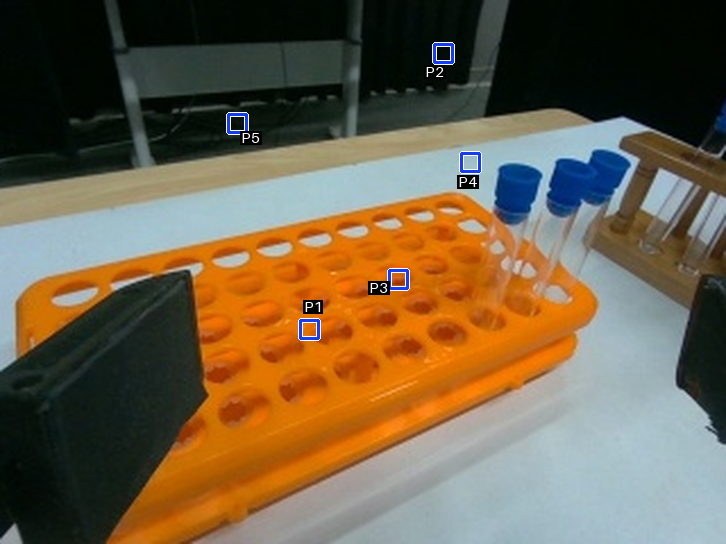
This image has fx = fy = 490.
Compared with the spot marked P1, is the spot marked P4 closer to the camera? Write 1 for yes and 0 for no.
0
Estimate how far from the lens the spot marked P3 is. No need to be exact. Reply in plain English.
I'd estimate 0.25 meters.
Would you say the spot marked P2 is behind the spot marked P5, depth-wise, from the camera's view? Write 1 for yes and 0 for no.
1
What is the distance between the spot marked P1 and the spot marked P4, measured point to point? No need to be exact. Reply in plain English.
About 0.32 meters.
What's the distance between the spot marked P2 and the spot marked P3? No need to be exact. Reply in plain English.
I get 2.50 meters.
